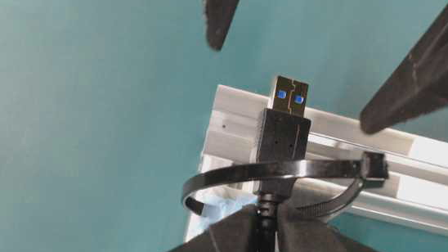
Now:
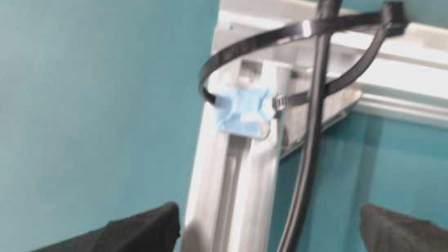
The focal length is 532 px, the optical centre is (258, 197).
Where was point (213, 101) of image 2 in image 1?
[200, 213]
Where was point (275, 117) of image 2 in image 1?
hidden
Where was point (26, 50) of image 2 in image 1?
[10, 132]
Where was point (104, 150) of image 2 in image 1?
[85, 242]
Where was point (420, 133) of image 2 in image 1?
[408, 234]
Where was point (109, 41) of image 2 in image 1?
[98, 126]
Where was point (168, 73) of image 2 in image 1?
[156, 162]
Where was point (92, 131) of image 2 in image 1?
[74, 221]
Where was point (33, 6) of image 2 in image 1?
[20, 86]
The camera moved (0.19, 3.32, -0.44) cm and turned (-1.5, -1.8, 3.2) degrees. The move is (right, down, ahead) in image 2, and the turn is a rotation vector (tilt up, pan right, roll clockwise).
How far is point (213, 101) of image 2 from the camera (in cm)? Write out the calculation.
Same point in image 1: (200, 213)
Lens distortion: small
With the camera's turn undone = (200, 213) rotated by (1.5, 1.8, -3.2) degrees = (217, 202)
Parallax in y = 202 - 101 = 101 px
Pixels from centre = 202 - 197 = 5 px
Depth = (focal length * move down - pixels from centre * move ahead) / parallax = (532 * 3.32 - 5 * (-0.44)) / 101 = (1766.24 - (-2.2)) / 101 = 1768.44 / 101 = 17.5 cm
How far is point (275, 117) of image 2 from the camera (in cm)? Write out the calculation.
Same point in image 1: hidden, so can't triangulate
Depth: about 18.4 cm
